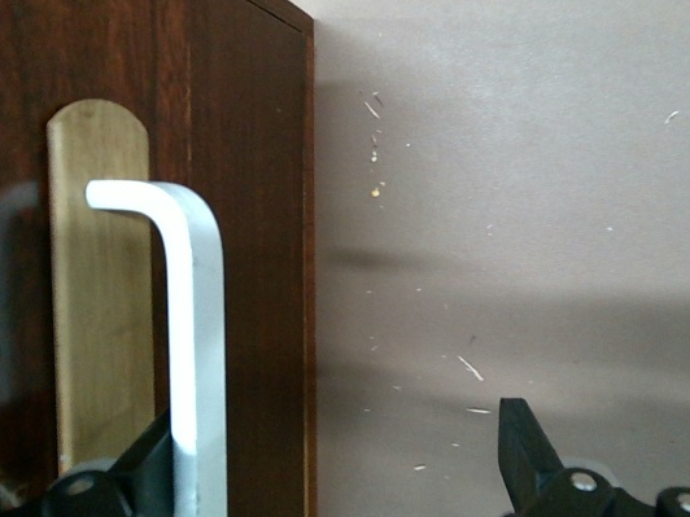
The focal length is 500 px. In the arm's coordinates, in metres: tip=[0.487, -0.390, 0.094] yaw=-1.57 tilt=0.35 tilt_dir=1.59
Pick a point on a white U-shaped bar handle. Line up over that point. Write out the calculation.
White U-shaped bar handle: pixel (179, 213)
Spot straight below the gripper: (432, 326)
Offset right in the image ≈ -0.025 m
Offset up in the image ≈ 0.070 m
Image right, in the arm's axes = (cos(yaw), sin(yaw)) = (cos(-1.57), sin(-1.57)) = (0.001, -1.000)
Image up, in the arm's axes = (-sin(yaw), cos(yaw)) = (1.000, 0.001)
Move = offset right × image right + offset up × image up = -0.025 × (0.001, -1.000) + 0.070 × (1.000, 0.001) = (0.070, 0.025) m
Goal = tip + move = (0.487, -0.390) + (0.070, 0.025) = (0.557, -0.365) m
Length of the move = √(0.070² + 0.025²) = 0.074 m
Lined up before moving (within 0.02 m)? 0.074 ≥ 0.02, so no
